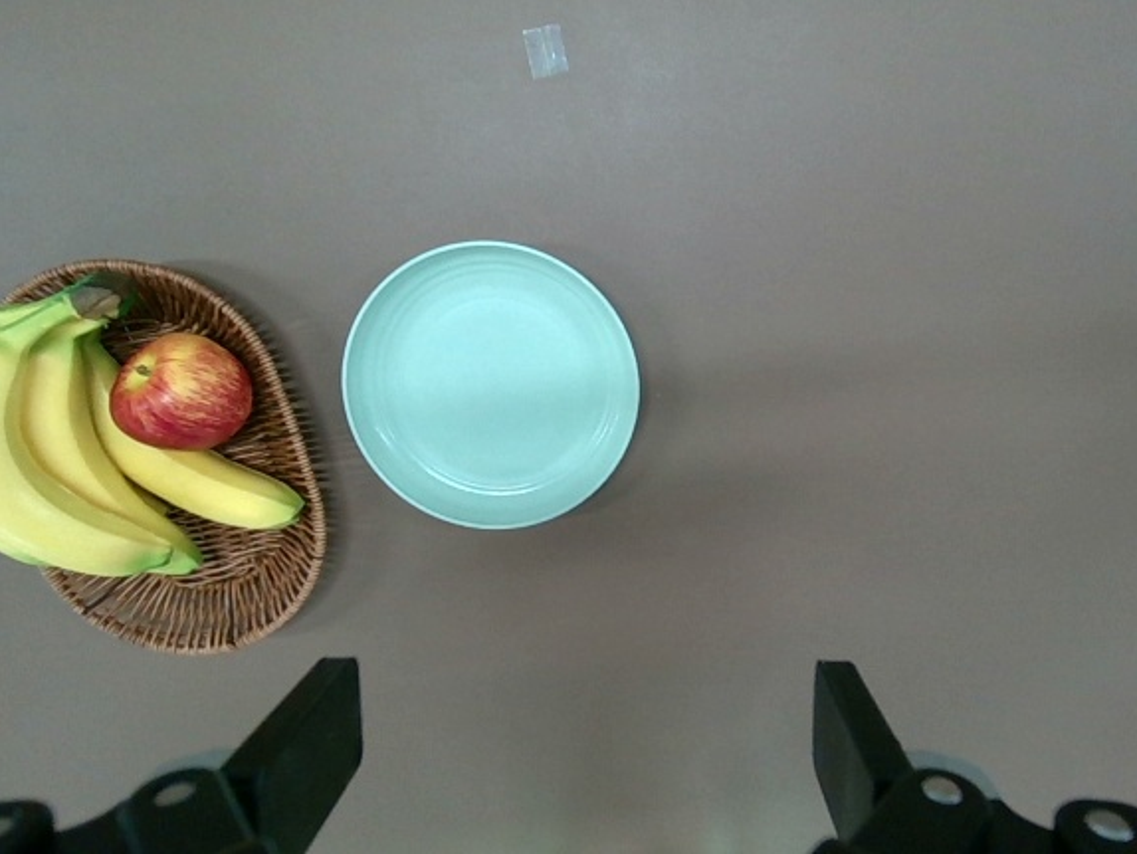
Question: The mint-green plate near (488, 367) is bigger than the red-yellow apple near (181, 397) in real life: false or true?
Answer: true

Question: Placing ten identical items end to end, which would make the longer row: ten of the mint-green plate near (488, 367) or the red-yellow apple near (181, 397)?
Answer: the mint-green plate

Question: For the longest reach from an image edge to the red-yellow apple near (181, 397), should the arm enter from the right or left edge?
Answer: right

